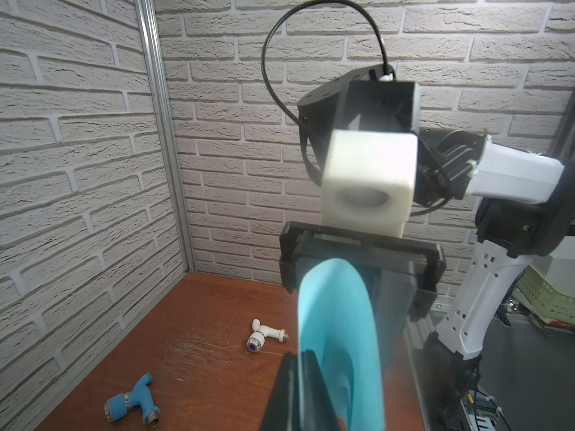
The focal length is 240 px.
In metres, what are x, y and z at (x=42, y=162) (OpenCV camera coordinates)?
(-0.447, -0.092, 0.470)

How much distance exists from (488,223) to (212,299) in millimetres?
694

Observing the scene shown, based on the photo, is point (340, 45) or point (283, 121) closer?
point (340, 45)

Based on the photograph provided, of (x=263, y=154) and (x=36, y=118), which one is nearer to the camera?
(x=36, y=118)

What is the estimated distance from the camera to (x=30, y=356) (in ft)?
1.547

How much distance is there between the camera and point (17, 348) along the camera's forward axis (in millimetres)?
452

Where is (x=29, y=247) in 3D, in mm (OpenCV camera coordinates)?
(-463, 54, 459)

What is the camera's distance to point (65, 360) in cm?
52.9

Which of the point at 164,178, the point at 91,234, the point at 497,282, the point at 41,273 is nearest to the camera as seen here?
the point at 497,282

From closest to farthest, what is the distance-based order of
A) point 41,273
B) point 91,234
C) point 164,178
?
point 41,273 → point 91,234 → point 164,178

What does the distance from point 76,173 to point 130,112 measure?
19.8 centimetres

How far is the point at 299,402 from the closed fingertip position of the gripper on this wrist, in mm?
29

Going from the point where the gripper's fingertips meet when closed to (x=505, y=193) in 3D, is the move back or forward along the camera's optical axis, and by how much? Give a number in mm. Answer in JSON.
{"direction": "forward", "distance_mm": 181}

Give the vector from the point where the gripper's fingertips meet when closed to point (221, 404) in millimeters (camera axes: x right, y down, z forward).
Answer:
(-134, 296, 381)

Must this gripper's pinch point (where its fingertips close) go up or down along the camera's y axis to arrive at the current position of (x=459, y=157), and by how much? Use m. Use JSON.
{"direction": "up", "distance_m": 0.105}

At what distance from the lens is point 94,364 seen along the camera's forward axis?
0.574 m

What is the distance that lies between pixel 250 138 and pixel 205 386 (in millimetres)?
571

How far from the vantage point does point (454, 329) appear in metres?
0.423

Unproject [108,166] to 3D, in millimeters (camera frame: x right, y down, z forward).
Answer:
(-417, -107, 593)

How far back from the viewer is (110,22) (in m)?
0.568

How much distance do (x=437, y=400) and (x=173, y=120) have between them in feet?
3.010

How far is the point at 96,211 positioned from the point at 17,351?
270mm

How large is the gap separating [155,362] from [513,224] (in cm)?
72.7

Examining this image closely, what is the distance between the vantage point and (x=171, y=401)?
19.01 inches

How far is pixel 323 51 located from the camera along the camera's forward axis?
567 millimetres

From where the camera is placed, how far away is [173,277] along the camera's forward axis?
0.835 meters
